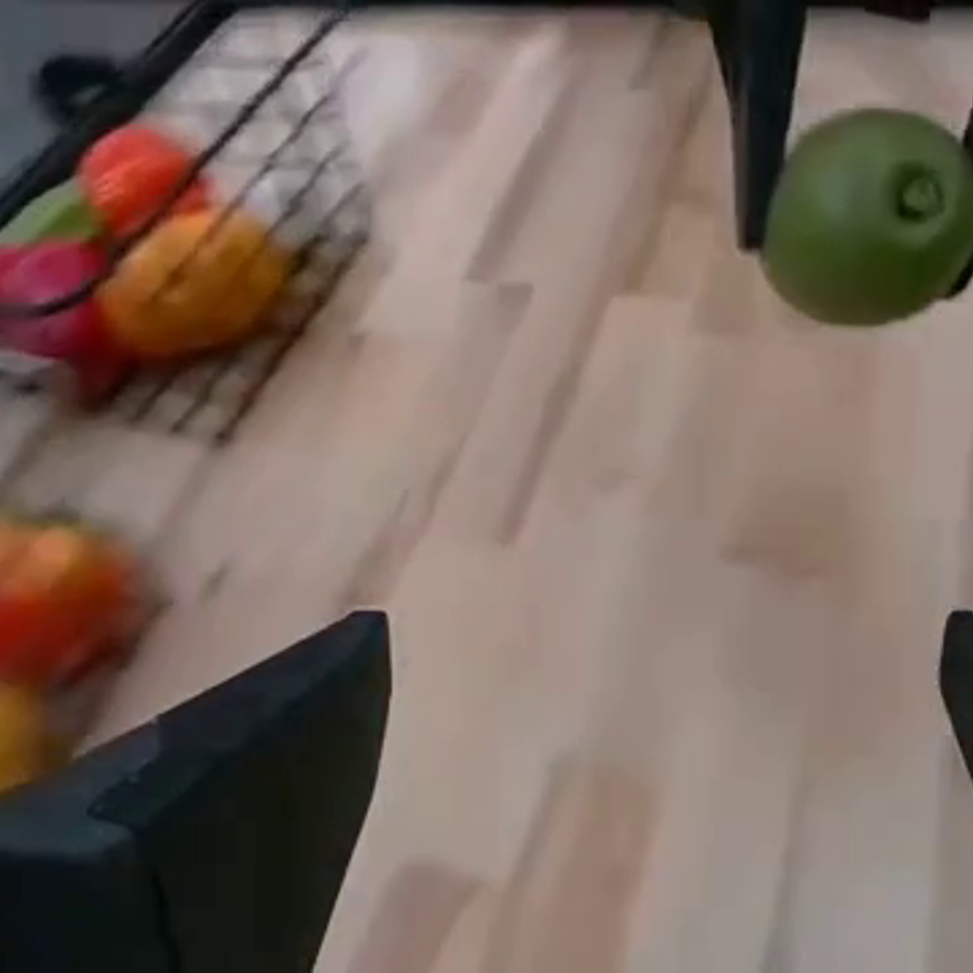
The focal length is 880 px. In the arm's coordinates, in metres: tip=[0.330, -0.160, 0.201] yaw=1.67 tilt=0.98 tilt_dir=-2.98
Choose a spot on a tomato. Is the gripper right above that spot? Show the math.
Tomato: pixel (22, 612)
Going straight down, the gripper lands at: (685, 939)
Error right in the image ≈ -0.237 m
Error up in the image ≈ 0.104 m
Image right, in the arm's axes = (cos(yaw), sin(yaw)) = (cos(1.67), sin(1.67)) = (-0.099, 0.995)
Image up, in the arm's axes = (-sin(yaw), cos(yaw)) = (-0.995, -0.099)
Move = error right * image right + error up * image up = -0.237 * (-0.099, 0.995) + 0.104 * (-0.995, -0.099) = (-0.080, -0.246) m
Target = tip + move = (0.330, -0.160) + (-0.080, -0.246) = (0.250, -0.406) m
Length of the move = sqrt((-0.080)^2 + (-0.246)^2) = 0.259 m
Lined up (within 0.02 m)? 0.259 >= 0.02, so no
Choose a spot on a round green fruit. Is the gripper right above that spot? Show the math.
Round green fruit: pixel (874, 204)
Going straight down, the gripper lands at: (685, 939)
Error right in the image ≈ 0.045 m
Error up in the image ≈ 0.102 m
Image right, in the arm's axes = (cos(yaw), sin(yaw)) = (cos(1.67), sin(1.67)) = (-0.099, 0.995)
Image up, in the arm's axes = (-sin(yaw), cos(yaw)) = (-0.995, -0.099)
Move = error right * image right + error up * image up = 0.045 * (-0.099, 0.995) + 0.102 * (-0.995, -0.099) = (-0.106, 0.035) m
Target = tip + move = (0.330, -0.160) + (-0.106, 0.035) = (0.224, -0.125) m
Length of the move = sqrt((-0.106)^2 + 0.035^2) = 0.112 m
Lined up (within 0.02 m)? 0.112 >= 0.02, so no
